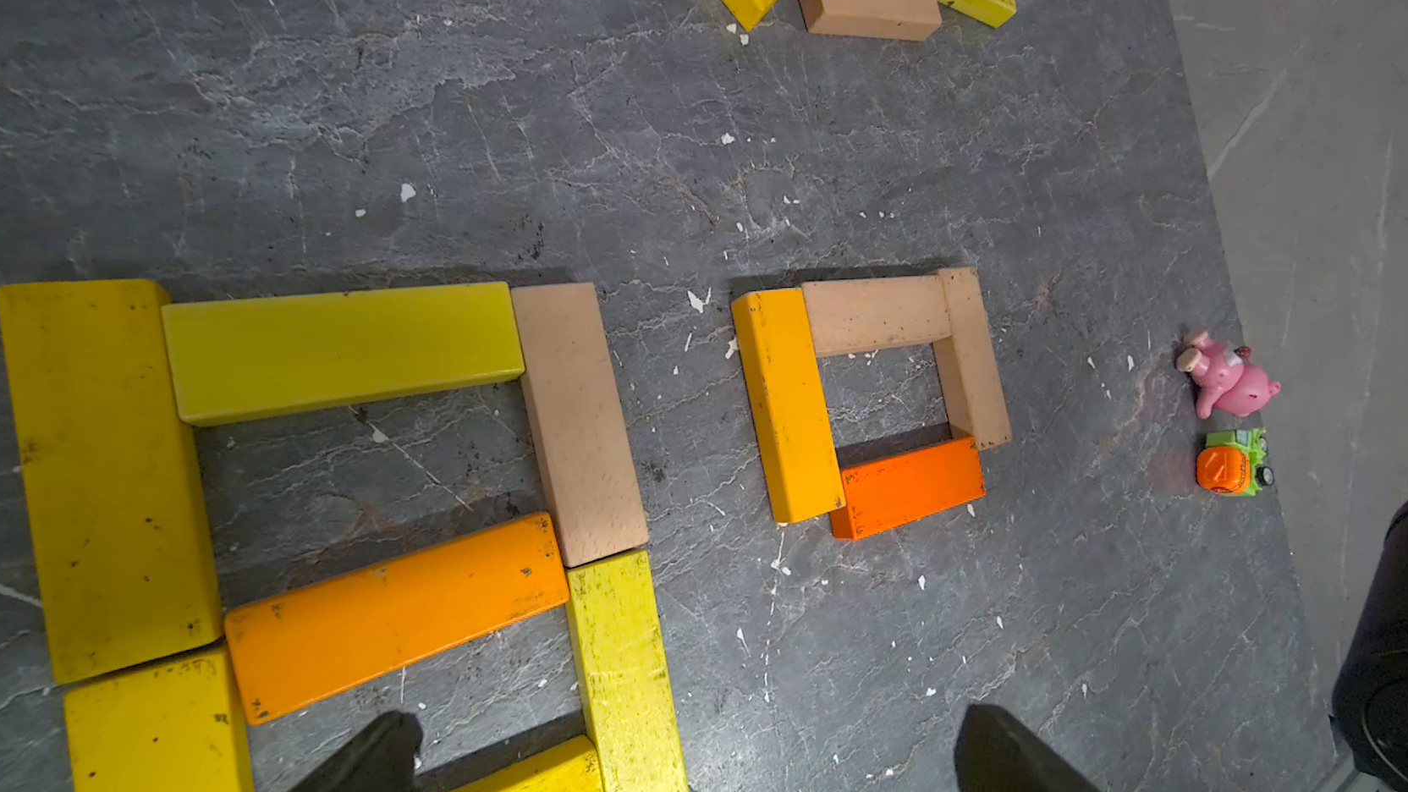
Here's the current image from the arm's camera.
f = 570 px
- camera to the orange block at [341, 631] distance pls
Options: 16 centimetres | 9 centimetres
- 16 centimetres
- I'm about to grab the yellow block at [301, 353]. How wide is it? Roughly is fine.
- 3 centimetres
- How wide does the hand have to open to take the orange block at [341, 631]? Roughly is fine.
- 3 centimetres
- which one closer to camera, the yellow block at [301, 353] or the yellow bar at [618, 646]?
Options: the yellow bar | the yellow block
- the yellow block
